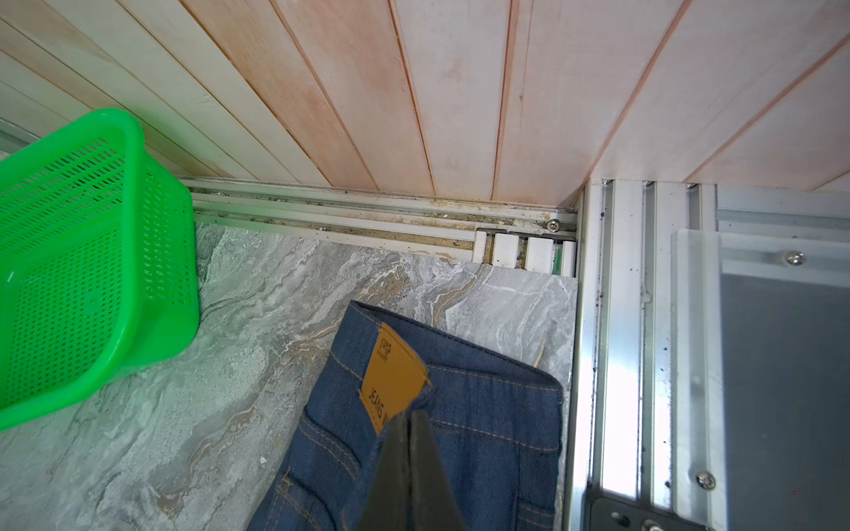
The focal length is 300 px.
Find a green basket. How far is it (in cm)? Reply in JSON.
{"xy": [91, 257], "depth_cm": 39.3}
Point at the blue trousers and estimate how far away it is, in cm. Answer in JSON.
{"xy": [496, 414], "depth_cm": 23.2}
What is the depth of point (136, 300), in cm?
23.1
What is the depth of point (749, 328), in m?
0.208
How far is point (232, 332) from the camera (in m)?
0.313
